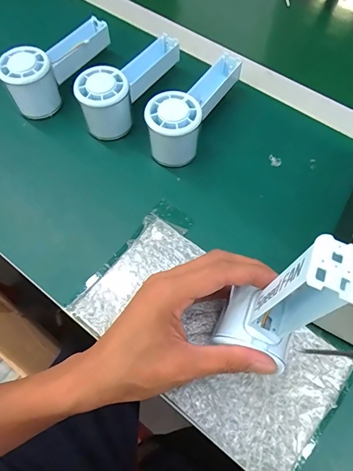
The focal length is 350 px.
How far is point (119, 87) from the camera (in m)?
0.385
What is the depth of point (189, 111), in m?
0.367
